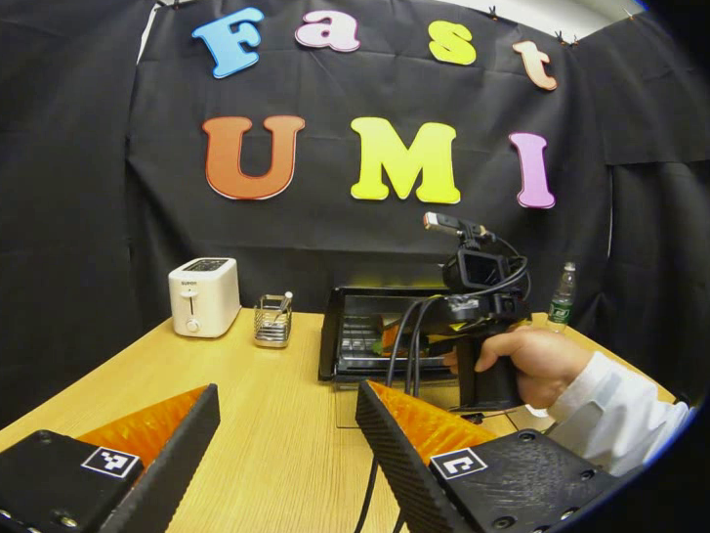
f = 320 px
The wooden table @ (260, 442) and the spot at (362, 174) are 78.3 cm apart.
In camera coordinates, the wooden table @ (260, 442) has a depth of 31.6 cm.
The depth at the spot at (186, 417) is 10.0 cm.
